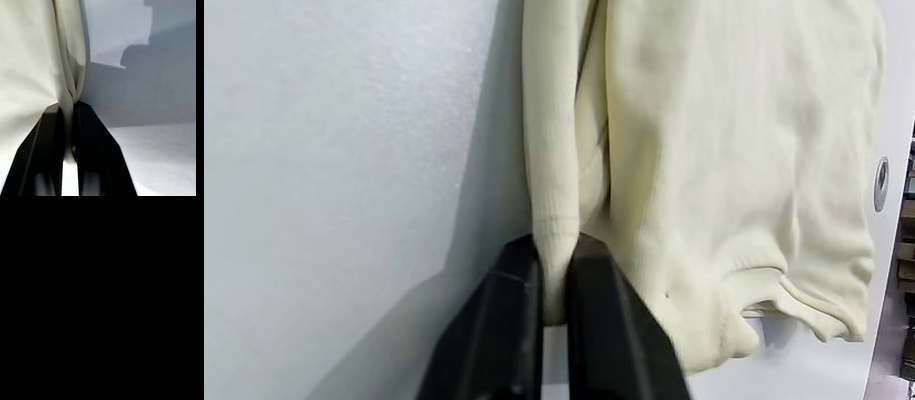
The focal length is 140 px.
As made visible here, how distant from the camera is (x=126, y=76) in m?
0.08

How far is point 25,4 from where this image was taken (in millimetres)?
85

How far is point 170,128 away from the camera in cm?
8.2

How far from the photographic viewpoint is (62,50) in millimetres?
83

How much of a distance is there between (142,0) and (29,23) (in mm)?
66

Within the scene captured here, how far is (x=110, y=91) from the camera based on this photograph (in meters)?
0.09

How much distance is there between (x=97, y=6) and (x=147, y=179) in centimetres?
10.4

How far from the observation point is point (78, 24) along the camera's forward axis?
8.1 centimetres

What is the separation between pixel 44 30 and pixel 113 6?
4.0cm

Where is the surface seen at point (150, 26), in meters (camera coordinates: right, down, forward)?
(0.025, -0.035, 0.076)

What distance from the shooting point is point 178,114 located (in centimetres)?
7.9

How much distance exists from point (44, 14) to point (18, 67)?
0.134 ft

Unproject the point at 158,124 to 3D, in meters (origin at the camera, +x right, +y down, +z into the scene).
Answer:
(0.033, 0.015, 0.083)

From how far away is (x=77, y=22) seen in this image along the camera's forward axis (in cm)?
8.1

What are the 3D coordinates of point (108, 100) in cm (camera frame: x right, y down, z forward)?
(0.6, 0.2, 8.8)

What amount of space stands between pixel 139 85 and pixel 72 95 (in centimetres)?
3.8

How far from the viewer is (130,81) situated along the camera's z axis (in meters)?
0.08
